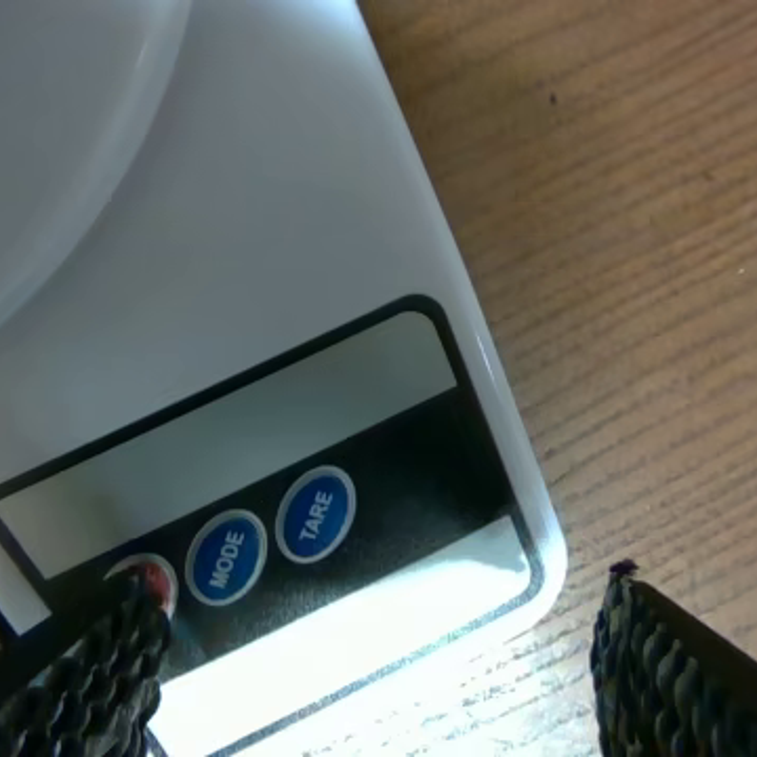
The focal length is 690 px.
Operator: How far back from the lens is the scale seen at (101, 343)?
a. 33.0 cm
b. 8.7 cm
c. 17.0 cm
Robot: b.
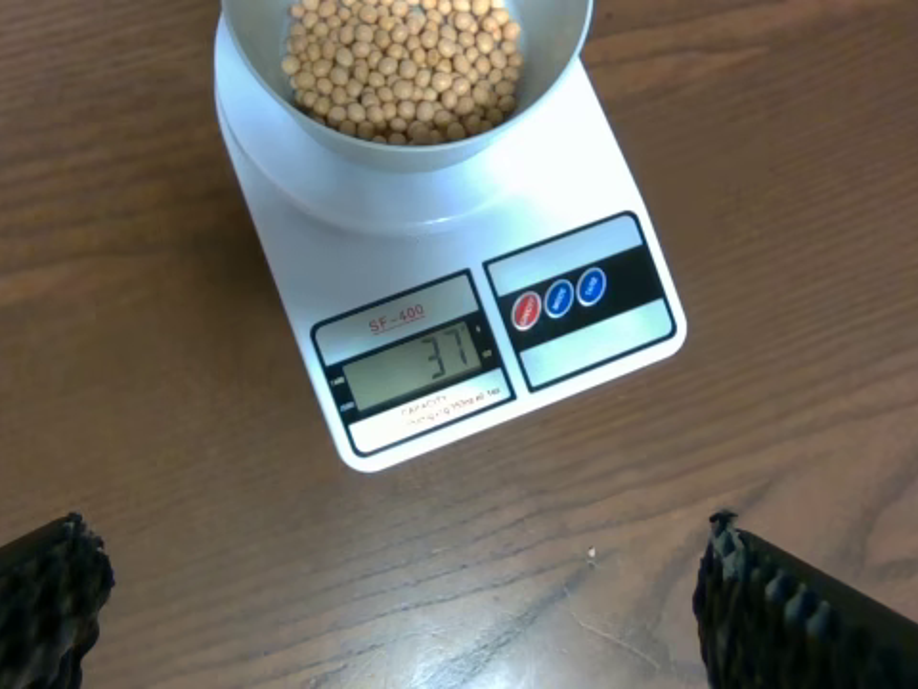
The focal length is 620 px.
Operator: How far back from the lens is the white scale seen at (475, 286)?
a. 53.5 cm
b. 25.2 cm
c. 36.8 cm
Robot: b.
